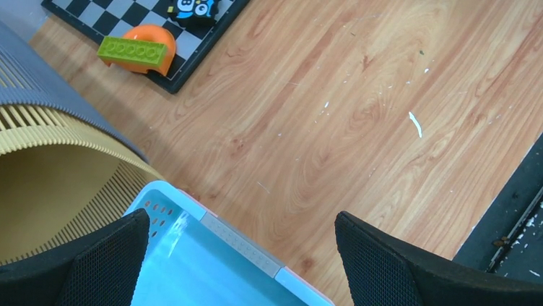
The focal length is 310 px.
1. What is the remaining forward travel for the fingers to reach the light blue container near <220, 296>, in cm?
3.9 cm
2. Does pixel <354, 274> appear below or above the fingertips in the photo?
below
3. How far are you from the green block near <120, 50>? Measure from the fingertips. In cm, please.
37.7 cm
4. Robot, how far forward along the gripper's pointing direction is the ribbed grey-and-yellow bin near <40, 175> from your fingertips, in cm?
19.8 cm
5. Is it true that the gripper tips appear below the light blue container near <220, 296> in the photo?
no
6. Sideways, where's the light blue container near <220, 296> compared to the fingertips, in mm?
left by 25 mm
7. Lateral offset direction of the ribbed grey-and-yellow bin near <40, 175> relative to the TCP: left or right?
left
